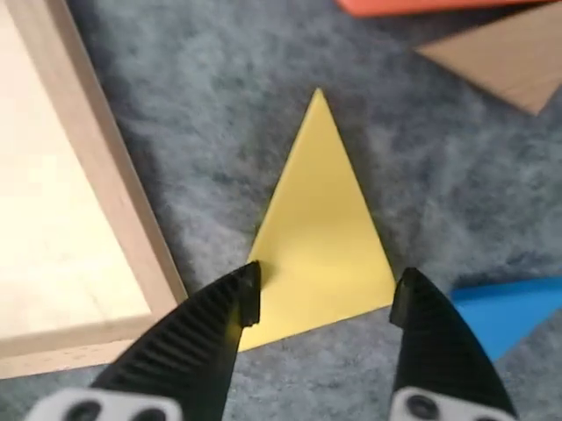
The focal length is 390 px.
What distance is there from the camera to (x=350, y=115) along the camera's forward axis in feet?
0.34

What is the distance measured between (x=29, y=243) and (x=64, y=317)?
0.03 m

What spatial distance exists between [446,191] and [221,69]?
6.9 cm

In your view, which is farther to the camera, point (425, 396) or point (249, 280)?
point (249, 280)

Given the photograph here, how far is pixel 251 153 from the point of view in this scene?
0.11 m

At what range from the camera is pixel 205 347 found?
88mm

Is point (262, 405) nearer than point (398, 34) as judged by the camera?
No

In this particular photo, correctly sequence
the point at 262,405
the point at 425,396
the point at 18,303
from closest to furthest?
1. the point at 425,396
2. the point at 18,303
3. the point at 262,405

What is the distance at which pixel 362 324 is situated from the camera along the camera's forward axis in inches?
5.20

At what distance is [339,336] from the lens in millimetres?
135

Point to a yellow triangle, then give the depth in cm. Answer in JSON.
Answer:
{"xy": [320, 218], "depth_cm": 11.0}

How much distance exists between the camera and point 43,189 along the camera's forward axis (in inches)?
4.36

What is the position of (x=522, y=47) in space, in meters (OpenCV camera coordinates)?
(0.052, -0.036, 0.088)

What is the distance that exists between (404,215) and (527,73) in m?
0.05

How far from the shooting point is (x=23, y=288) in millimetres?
126

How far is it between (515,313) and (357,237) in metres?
0.05

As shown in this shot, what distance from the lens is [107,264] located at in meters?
0.12

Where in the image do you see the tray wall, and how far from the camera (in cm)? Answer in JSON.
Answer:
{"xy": [105, 175], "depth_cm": 10.2}

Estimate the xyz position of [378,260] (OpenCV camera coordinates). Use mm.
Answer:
(26, 15, 116)
